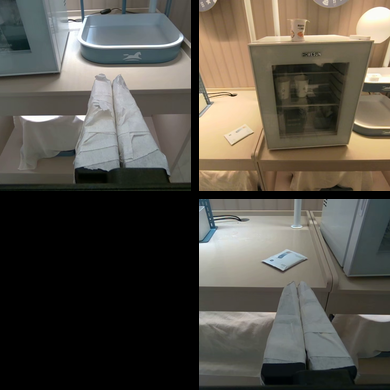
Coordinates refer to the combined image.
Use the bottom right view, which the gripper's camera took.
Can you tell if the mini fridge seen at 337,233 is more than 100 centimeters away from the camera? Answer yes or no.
No
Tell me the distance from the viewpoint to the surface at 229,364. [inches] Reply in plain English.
The distance from the camera to the surface at 229,364 is 31.2 inches.
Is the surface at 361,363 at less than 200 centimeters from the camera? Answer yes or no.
Yes
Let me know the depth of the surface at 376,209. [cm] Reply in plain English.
The surface at 376,209 has a depth from the camera of 39.0 centimeters.
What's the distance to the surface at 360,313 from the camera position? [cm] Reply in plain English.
From the viewpoint of this photo, the surface at 360,313 is 54.1 centimeters away.
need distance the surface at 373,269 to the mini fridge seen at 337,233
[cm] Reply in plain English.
Measured in 3D, the distance from the surface at 373,269 to the mini fridge seen at 337,233 is 16.0 centimeters.
